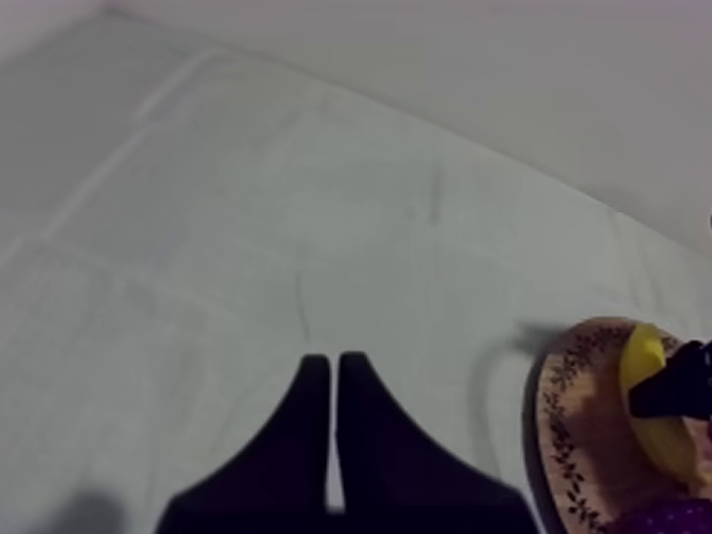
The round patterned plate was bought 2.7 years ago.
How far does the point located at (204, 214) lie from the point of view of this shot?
about 417 millimetres
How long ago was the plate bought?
2.7 years ago
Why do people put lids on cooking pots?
A lid keeps heat and steam in, so food cooks faster.
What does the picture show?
A dark two-fingered gripper is over a pale, creased surface, with a patterned round plate holding a yellow object and a purple object at the right edge.
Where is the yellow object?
It is on the round plate with the dark leafy pattern.
